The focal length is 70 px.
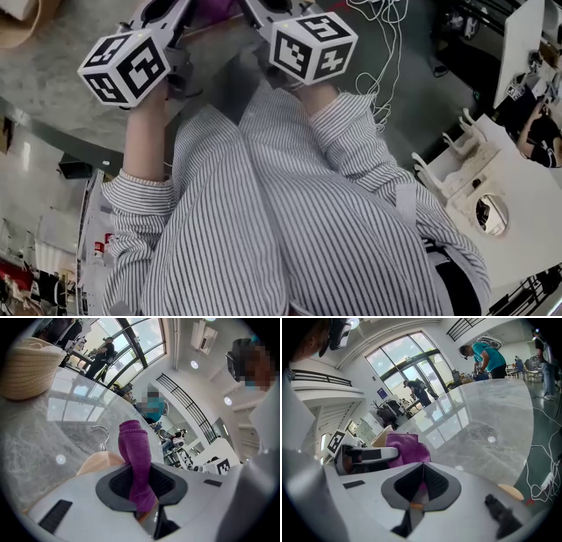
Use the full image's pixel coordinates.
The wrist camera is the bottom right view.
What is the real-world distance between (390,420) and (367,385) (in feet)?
6.890

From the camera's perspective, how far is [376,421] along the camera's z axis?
2.411 meters

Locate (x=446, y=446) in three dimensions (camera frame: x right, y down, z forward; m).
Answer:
(0.061, 0.044, 0.167)

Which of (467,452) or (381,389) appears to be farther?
(381,389)

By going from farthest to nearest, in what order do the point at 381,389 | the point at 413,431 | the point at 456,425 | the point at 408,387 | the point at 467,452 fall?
1. the point at 408,387
2. the point at 381,389
3. the point at 413,431
4. the point at 456,425
5. the point at 467,452

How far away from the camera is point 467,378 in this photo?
2.498m

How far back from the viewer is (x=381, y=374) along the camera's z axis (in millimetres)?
2304

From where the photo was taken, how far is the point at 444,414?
0.316 m

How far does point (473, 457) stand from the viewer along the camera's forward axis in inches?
4.18

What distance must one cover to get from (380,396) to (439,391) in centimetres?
302.2

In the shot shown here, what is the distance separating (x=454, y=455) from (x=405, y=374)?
389.1 cm

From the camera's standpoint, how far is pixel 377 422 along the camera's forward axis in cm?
242.0

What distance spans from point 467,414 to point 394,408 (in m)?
2.882

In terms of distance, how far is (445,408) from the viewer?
36.0 cm

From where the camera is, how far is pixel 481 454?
9.9cm

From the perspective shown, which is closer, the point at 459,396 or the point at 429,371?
the point at 459,396

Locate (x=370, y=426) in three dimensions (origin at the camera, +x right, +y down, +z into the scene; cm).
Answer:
(-229.3, -13.3, 243.5)

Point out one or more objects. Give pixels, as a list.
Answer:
- cloth [404, 447]
